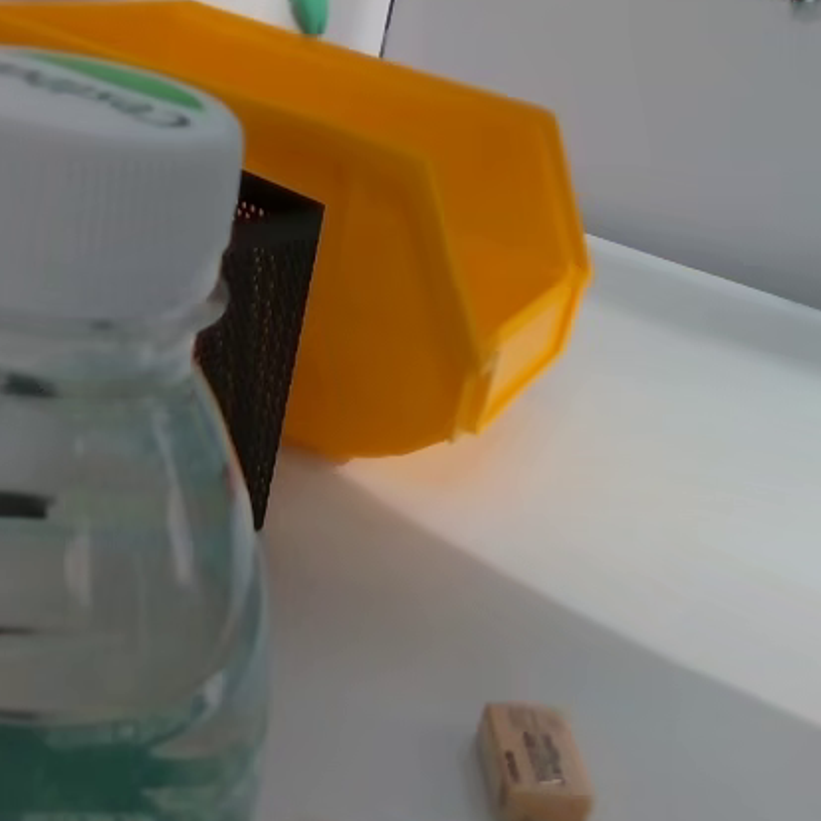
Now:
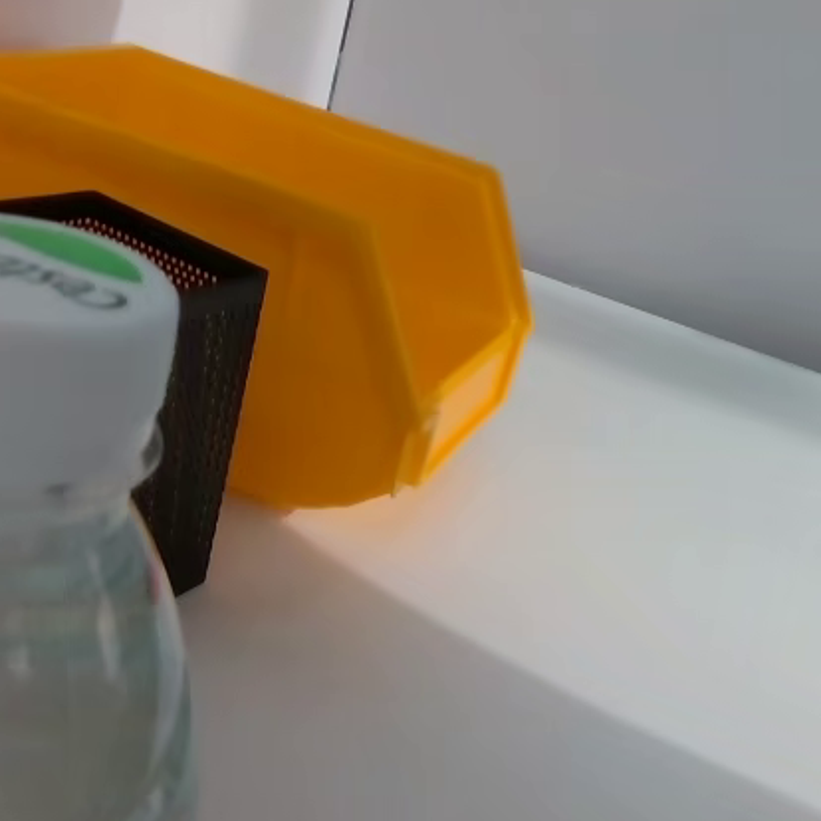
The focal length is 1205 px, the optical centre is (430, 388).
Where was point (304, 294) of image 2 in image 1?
[359, 234]
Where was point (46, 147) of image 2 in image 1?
hidden
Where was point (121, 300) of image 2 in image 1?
[184, 120]
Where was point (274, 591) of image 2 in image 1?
[332, 537]
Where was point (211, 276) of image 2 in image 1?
[263, 212]
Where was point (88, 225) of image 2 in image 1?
hidden
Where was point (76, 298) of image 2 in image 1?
[135, 115]
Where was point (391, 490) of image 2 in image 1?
[450, 437]
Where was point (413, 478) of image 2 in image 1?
[472, 425]
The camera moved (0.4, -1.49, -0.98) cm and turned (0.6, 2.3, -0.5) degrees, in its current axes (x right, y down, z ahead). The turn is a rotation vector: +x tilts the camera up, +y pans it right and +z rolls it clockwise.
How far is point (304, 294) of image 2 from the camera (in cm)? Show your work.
In image 1: (359, 234)
Lens distortion: small
With the camera's turn undone = (359, 234) rotated by (-0.6, -2.3, 0.5) degrees = (312, 246)
Parallax in y = 246 - 294 = -48 px
Pixels from centre = 246 - 388 = -142 px
Depth = (focal length * move down - pixels from centre * move ahead) / parallax = (1205 * (-1.49) - (-142) * (-0.98)) / (-48) = (-1795.45 - 139.16) / (-48) = -1934.61 / (-48) = 40.3 cm
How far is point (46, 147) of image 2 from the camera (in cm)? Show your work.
In image 1: hidden, so can't triangulate
Estimated depth: about 41.6 cm
